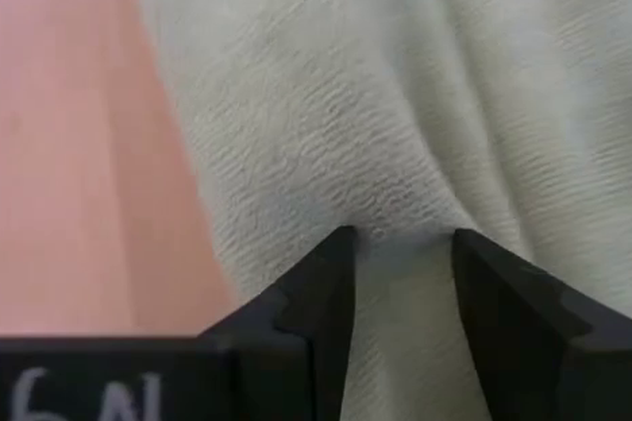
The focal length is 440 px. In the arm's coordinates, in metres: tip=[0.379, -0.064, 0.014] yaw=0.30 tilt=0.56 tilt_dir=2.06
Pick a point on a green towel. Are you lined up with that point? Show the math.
Green towel: pixel (401, 230)
Going straight down, the gripper lands at: (411, 257)
Gap right in the picture ≈ -0.002 m
Gap up in the picture ≈ 0.007 m
Picture right, in the arm's axes = (cos(yaw), sin(yaw)) = (cos(0.30), sin(0.30)) = (0.955, 0.296)
Picture up, in the arm's axes = (-sin(yaw), cos(yaw)) = (-0.296, 0.955)
Move = gap right × picture right + gap up × picture up = -0.002 × (0.955, 0.296) + 0.007 × (-0.296, 0.955) = (-0.004, 0.006) m
Target = tip + move = (0.379, -0.064) + (-0.004, 0.006) = (0.375, -0.058) m
Distance to move = √((-0.004)² + 0.006²) = 0.007 m
Lined up (within 0.02 m)? 0.007 < 0.02, so yes
